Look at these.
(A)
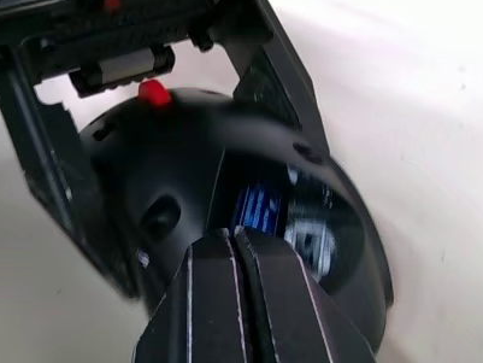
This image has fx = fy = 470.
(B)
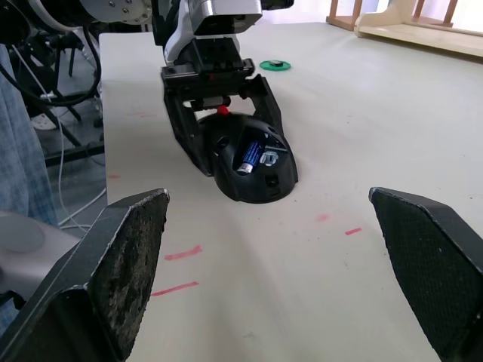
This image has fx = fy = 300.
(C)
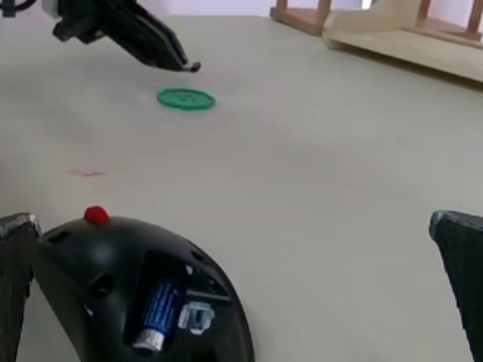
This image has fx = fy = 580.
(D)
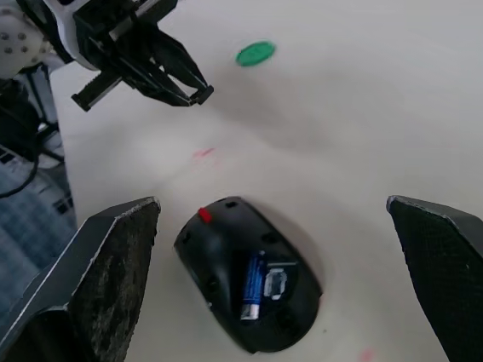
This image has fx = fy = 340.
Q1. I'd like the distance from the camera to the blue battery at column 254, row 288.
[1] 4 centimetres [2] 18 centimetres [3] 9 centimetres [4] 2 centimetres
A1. 2

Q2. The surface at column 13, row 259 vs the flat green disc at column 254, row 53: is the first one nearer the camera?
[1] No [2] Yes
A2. 1

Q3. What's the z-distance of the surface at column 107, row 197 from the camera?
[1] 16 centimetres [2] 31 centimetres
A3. 2

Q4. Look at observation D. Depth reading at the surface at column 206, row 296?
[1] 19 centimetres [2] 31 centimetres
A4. 1

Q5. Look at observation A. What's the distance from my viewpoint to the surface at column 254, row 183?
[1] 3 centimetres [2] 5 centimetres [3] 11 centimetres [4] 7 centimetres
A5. 3

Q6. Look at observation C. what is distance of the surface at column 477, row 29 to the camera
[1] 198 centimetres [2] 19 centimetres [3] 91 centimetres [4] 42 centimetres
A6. 3

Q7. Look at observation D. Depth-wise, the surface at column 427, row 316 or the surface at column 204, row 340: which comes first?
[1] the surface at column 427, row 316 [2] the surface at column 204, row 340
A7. 1

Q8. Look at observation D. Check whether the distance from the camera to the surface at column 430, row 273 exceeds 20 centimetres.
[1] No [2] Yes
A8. 1

